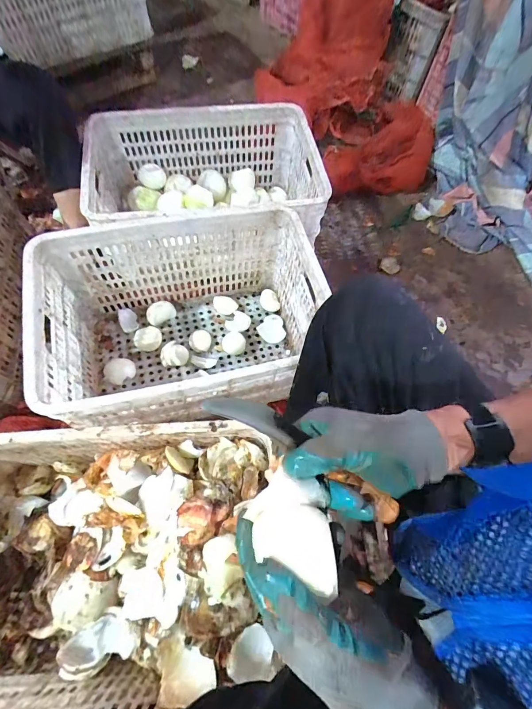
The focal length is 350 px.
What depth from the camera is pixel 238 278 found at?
3.012 ft

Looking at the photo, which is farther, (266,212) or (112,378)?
(112,378)

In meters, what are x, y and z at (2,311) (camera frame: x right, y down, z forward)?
(-0.570, -0.093, 0.750)

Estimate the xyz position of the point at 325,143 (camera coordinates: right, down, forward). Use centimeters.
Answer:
(26.0, -92.7, 152.1)

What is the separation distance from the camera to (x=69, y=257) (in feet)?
2.261

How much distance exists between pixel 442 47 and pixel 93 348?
162.9 centimetres

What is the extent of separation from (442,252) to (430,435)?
3.334 ft

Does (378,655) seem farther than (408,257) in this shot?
No

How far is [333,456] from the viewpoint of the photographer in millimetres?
302

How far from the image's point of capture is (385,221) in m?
1.205

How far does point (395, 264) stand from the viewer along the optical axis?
1.108m

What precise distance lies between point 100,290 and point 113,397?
388mm

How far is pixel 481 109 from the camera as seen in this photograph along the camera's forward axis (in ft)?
3.275

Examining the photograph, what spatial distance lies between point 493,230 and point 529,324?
0.379 meters

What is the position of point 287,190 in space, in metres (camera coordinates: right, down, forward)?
(0.075, -0.562, 1.186)

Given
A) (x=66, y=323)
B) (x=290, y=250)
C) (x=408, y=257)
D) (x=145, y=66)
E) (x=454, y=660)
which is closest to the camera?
(x=454, y=660)

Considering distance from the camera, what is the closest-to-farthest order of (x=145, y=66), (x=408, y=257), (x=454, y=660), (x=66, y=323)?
1. (x=454, y=660)
2. (x=66, y=323)
3. (x=408, y=257)
4. (x=145, y=66)

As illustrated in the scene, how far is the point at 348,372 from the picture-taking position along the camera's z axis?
1.434 feet

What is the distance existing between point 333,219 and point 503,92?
0.546 metres

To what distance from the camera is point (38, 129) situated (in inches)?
27.86

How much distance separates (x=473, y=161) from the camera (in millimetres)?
1142

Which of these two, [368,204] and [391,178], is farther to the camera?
[391,178]

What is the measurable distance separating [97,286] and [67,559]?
54.1cm
